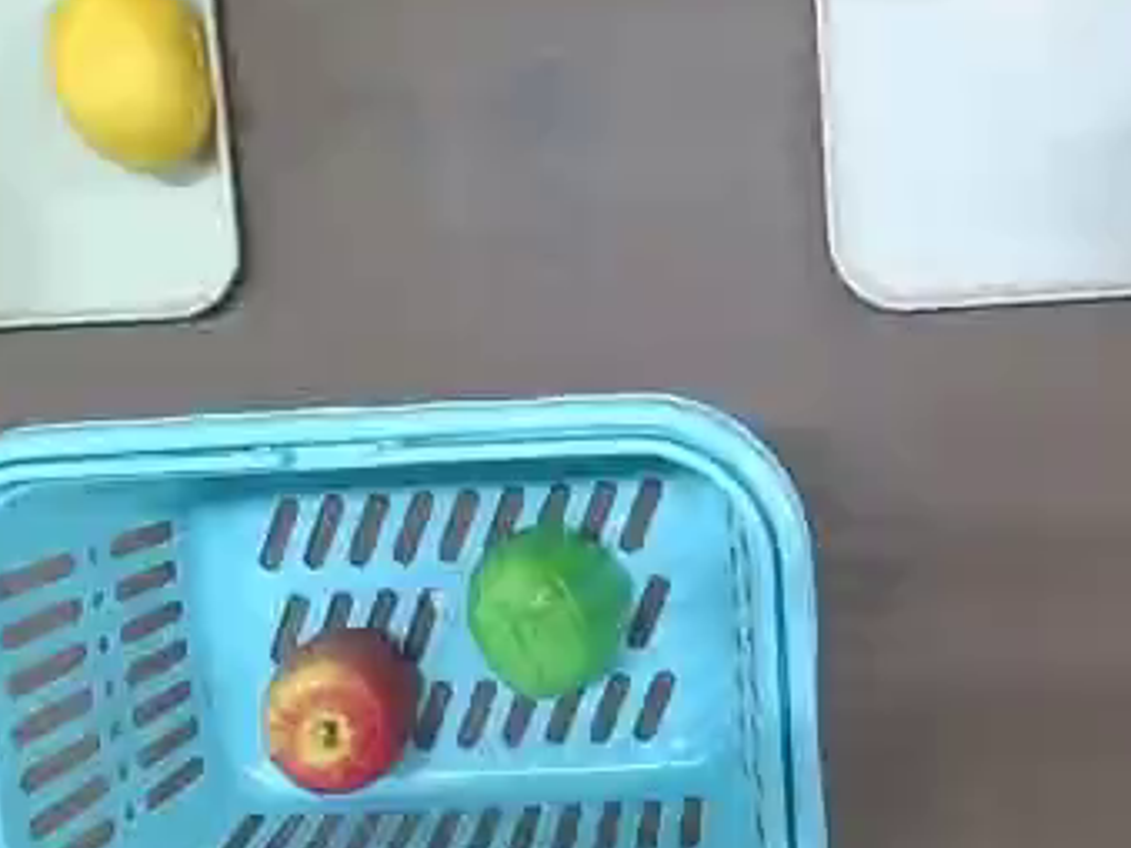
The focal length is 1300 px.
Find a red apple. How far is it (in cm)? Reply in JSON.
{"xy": [338, 712], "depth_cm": 57.1}
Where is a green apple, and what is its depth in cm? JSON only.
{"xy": [548, 612], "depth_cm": 55.6}
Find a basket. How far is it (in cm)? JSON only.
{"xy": [779, 692], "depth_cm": 44.6}
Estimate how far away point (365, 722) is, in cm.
57.2
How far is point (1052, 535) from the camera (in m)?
0.612
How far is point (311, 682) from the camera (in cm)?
57.0
